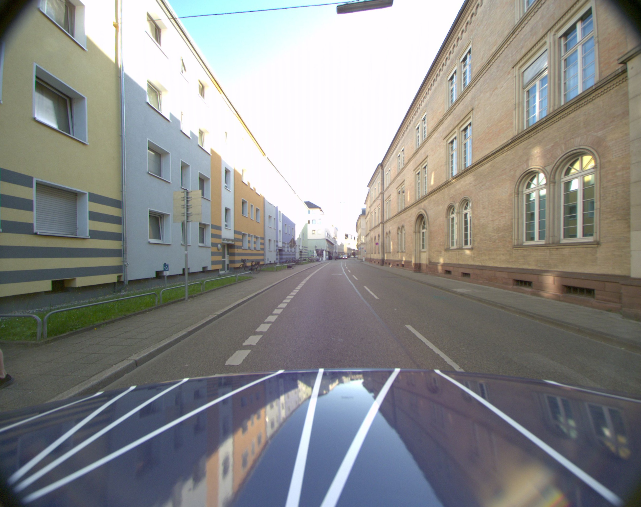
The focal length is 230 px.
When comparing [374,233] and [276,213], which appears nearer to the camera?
[276,213]

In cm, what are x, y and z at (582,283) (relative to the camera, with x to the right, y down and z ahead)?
(726, 76, 626)

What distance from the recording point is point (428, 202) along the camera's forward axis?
16647mm

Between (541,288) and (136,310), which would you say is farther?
(541,288)

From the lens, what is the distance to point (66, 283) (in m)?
6.12

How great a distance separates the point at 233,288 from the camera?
10.5m

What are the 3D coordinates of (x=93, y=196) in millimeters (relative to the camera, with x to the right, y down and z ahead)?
(-6969, -1806, 6871)

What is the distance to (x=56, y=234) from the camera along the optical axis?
20.1ft

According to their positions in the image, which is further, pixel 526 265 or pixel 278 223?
pixel 278 223

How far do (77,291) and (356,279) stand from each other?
12.1 m

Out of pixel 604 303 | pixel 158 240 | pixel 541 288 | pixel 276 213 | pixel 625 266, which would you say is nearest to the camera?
pixel 625 266

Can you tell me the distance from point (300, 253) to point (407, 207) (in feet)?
85.3

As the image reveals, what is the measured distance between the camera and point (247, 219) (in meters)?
19.2

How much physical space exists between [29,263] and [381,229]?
30211mm

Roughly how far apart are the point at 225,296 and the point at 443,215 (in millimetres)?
13520

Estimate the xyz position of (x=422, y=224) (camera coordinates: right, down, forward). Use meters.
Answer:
(8.48, -2.64, 18.90)

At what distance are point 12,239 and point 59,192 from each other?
1.62 meters

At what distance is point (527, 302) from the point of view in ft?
24.4

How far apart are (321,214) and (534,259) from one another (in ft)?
197

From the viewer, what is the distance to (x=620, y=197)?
549 centimetres

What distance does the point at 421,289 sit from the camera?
36.4 ft

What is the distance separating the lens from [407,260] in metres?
21.4

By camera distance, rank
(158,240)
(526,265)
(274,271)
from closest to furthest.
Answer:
(526,265), (158,240), (274,271)
